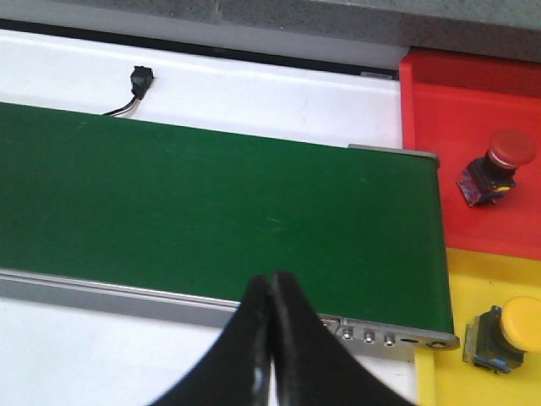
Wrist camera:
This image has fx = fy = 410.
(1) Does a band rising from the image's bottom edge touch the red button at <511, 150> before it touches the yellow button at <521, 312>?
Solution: no
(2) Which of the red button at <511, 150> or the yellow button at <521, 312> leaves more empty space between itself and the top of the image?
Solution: the yellow button
